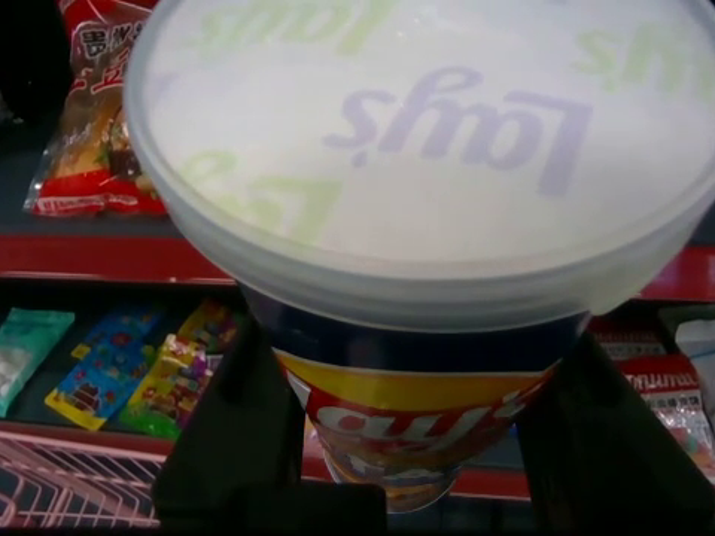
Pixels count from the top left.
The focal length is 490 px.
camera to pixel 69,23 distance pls about 49.4 cm
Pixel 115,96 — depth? about 44.6 cm
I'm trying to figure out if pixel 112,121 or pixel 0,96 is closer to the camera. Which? pixel 112,121
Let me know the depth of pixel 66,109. about 47.7 cm
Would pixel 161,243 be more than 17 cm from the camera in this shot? yes
